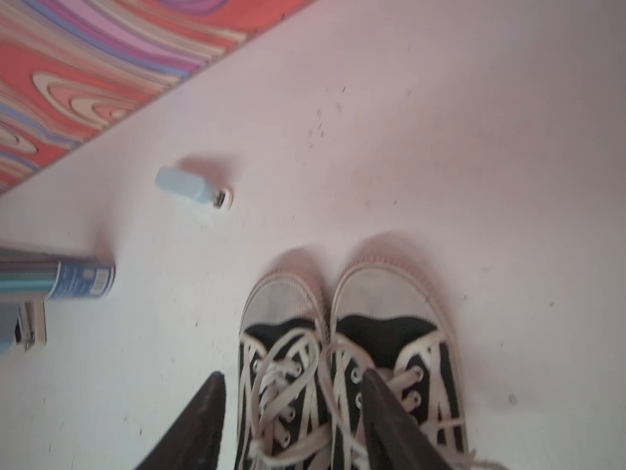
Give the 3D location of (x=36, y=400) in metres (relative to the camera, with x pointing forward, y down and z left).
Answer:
(0.366, 0.231, 0.413)

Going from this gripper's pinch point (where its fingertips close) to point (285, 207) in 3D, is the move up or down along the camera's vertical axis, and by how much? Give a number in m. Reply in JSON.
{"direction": "up", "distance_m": 0.080}

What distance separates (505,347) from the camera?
0.708ft

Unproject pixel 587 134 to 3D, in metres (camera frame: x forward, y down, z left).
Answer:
(0.229, -0.076, -0.223)

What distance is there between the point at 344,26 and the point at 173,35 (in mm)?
262

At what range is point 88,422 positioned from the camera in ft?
1.08

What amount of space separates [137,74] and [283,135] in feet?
1.02

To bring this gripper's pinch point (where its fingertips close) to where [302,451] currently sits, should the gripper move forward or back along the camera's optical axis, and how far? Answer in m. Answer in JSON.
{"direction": "forward", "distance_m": 0.095}

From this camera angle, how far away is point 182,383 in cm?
29.7

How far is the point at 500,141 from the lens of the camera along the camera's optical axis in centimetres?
24.8

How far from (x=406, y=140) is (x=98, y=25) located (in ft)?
1.48

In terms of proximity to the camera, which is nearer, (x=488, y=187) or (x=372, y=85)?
(x=488, y=187)

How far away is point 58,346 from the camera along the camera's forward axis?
37.4cm

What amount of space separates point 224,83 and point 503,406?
45.7 cm

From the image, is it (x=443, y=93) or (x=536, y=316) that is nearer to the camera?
(x=536, y=316)

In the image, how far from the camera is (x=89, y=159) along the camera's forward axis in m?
0.45

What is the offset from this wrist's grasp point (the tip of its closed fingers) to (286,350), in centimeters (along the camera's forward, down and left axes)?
(13.7, 4.5, 1.8)

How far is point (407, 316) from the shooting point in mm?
207

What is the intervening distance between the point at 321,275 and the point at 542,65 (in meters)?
0.27

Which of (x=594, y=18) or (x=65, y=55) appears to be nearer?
(x=594, y=18)

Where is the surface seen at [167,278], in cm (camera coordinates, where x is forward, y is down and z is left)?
(33.5, 5.3, 19.2)

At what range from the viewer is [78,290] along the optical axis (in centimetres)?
33.9

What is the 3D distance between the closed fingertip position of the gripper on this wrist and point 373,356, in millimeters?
130

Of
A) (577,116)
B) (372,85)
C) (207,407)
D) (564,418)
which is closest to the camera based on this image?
(207,407)

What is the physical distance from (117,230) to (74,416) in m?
0.24

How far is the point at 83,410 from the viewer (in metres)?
0.34

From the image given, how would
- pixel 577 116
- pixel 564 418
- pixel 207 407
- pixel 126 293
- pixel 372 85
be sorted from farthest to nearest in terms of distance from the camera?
pixel 126 293 → pixel 372 85 → pixel 577 116 → pixel 564 418 → pixel 207 407
